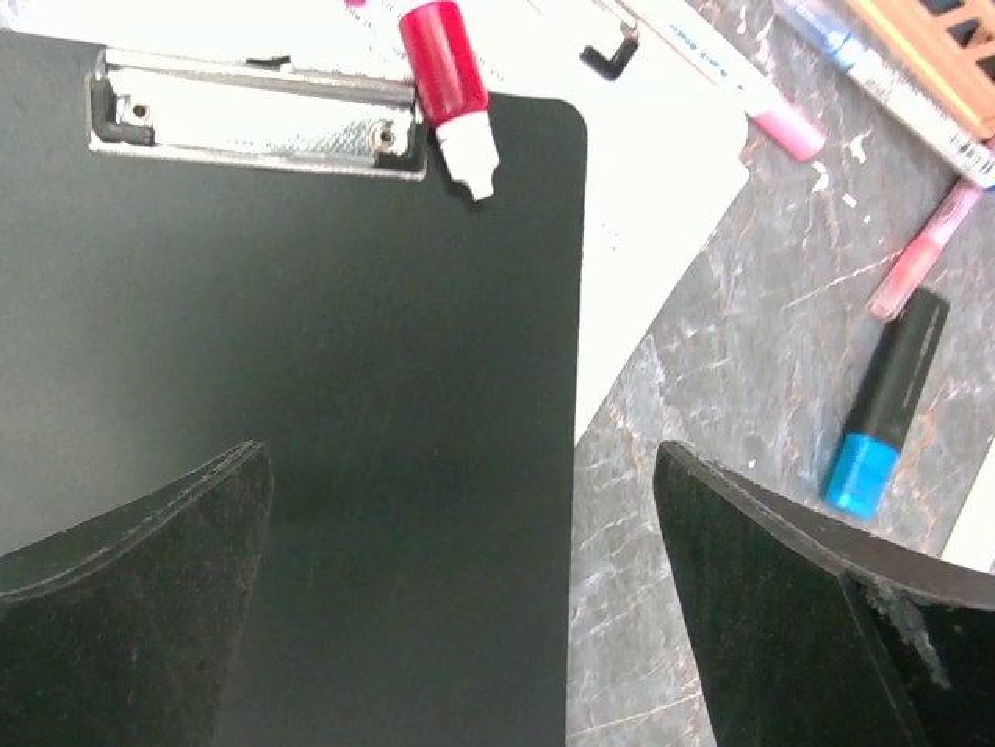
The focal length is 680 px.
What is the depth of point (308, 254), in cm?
21.5
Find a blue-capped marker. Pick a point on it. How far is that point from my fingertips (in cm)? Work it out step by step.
Where the fingertips would meet: pixel (461, 454), depth ≈ 15.0 cm
Blue-capped marker: pixel (880, 418), depth ≈ 29.2 cm
Ahead = object depth - fingertip depth = 29.2 - 15.0 = 14.2 cm
Right of the fingertips ≈ 18.0 cm
Down from the fingertips ≈ 0.1 cm
Total distance = sqrt(ahead^2 + right^2 + down^2) = sqrt(14.2^2 + 18.0^2 + 0.1^2) = 22.9 cm
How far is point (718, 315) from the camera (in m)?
0.275
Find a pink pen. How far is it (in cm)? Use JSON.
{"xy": [922, 254], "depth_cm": 29.5}
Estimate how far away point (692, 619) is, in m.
0.125
